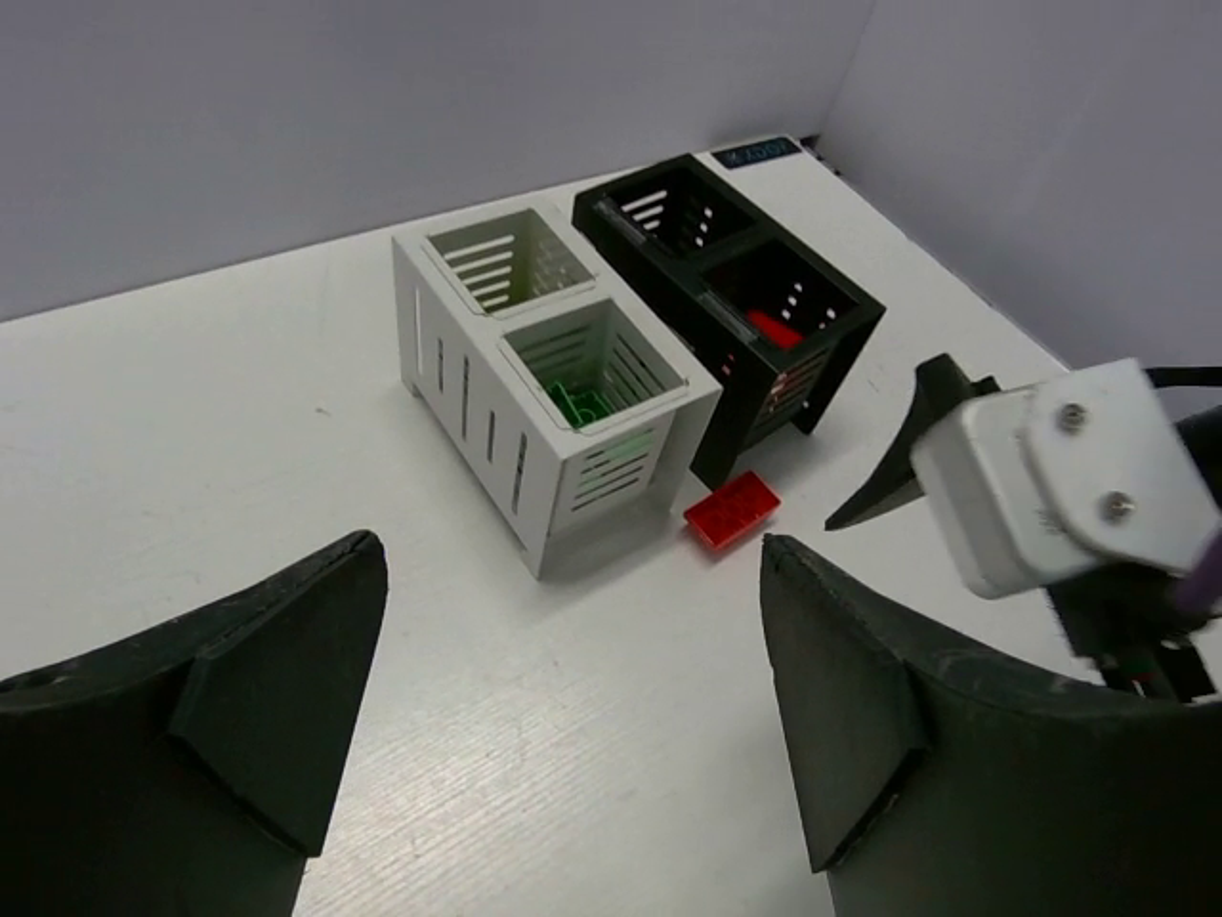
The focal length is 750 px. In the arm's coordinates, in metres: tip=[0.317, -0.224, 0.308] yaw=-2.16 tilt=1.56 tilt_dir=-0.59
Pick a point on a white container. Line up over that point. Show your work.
White container: pixel (516, 314)
Where the gripper would land: (492, 856)
Gap right in the image ~ -0.017 m, after correcting for the viewing angle (in raw pixels, the point is right of the landing spot)
Gap up in the image ~ 0.247 m
Image right, in the arm's axes = (cos(yaw), sin(yaw)) = (cos(-2.16), sin(-2.16)) = (-0.556, -0.831)
Image up, in the arm's axes = (-sin(yaw), cos(yaw)) = (0.831, -0.556)
Move = gap right * image right + gap up * image up = -0.017 * (-0.556, -0.831) + 0.247 * (0.831, -0.556) = (0.215, -0.123) m
Goal = tip + move = (0.317, -0.224) + (0.215, -0.123) = (0.532, -0.347) m
Length of the move = sqrt(0.215**2 + (-0.123)**2) = 0.248 m
Lined up to begin with (within 0.02 m)? 0.248 >= 0.02, so no
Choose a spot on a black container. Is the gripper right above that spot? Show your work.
Black container: pixel (707, 285)
Where the gripper would land: (492, 856)
Gap right in the image ~ 0.096 m
Gap up in the image ~ 0.290 m
Image right, in the arm's axes = (cos(yaw), sin(yaw)) = (cos(-2.16), sin(-2.16)) = (-0.556, -0.831)
Image up, in the arm's axes = (-sin(yaw), cos(yaw)) = (0.831, -0.556)
Move = gap right * image right + gap up * image up = 0.096 * (-0.556, -0.831) + 0.290 * (0.831, -0.556) = (0.188, -0.241) m
Goal = tip + move = (0.317, -0.224) + (0.188, -0.241) = (0.505, -0.465) m
Length of the move = sqrt(0.188**2 + (-0.241)**2) = 0.306 m
Lined up (within 0.02 m)? 0.306 >= 0.02, so no
